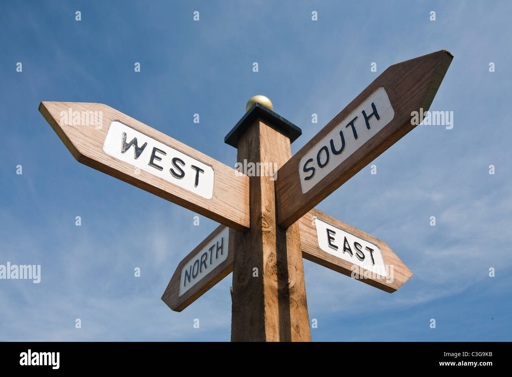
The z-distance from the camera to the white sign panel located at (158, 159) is 97.8 cm.
